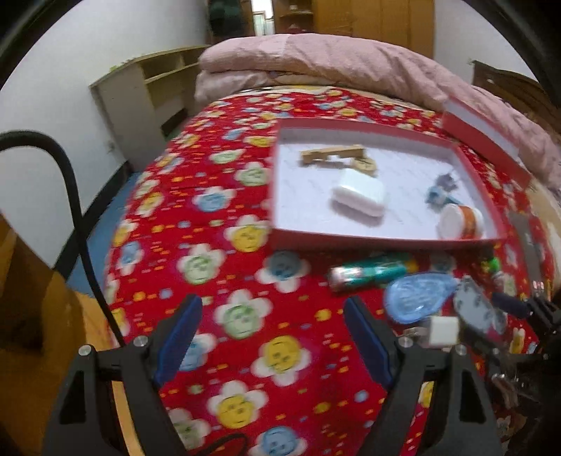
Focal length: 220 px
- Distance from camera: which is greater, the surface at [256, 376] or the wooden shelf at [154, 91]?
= wooden shelf at [154, 91]
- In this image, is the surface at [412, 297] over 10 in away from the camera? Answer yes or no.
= No.
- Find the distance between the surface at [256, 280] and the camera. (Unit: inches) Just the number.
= 6.9
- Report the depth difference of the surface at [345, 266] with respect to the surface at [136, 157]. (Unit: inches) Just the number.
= -39.7
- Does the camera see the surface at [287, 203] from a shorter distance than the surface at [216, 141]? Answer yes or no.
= Yes.
